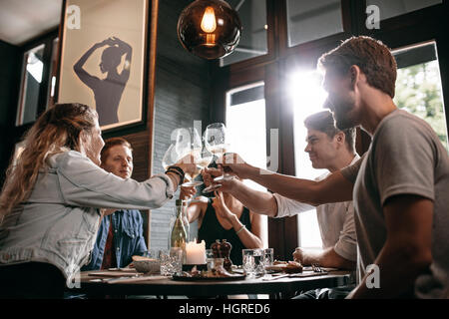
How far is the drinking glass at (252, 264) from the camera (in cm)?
140.9
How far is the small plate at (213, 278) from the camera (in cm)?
113.0
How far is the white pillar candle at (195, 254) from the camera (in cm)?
145.4
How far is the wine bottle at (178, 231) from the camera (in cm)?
163.1
